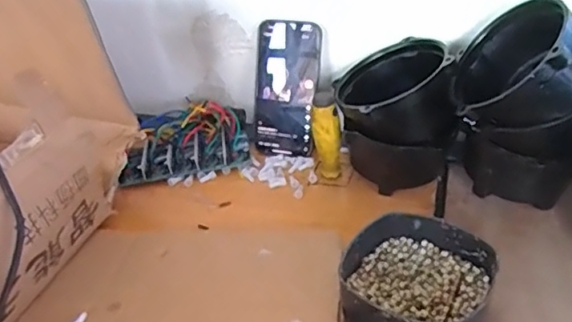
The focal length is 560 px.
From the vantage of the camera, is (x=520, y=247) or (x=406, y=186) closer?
(x=520, y=247)

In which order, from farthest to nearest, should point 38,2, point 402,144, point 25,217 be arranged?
1. point 402,144
2. point 38,2
3. point 25,217

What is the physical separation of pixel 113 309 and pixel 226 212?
0.164 m

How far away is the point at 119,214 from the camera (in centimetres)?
63.0

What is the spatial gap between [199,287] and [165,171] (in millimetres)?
216

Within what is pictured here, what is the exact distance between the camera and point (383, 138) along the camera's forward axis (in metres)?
0.577

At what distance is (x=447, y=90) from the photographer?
0.565 meters

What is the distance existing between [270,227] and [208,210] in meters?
0.083

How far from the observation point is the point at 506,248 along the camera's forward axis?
21.69 inches

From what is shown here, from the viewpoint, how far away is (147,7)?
2.462 feet

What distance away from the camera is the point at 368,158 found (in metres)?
0.598

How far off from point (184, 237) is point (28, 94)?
20.3 cm

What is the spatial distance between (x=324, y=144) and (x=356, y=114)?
54 millimetres

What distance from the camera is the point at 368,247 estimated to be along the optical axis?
51.9cm

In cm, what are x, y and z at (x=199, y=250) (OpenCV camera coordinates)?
(-8.6, 8.9, 55.6)

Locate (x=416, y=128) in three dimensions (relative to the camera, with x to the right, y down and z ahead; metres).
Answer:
(0.136, -0.034, 0.579)

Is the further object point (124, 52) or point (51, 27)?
point (124, 52)

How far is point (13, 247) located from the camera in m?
0.447

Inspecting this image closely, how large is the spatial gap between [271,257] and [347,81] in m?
0.234

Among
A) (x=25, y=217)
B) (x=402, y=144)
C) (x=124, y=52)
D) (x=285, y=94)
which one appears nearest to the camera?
(x=25, y=217)

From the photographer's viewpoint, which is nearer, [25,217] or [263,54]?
[25,217]

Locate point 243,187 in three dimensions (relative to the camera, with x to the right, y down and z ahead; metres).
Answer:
(-0.051, 0.031, 0.664)

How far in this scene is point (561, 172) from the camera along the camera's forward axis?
1.824 feet
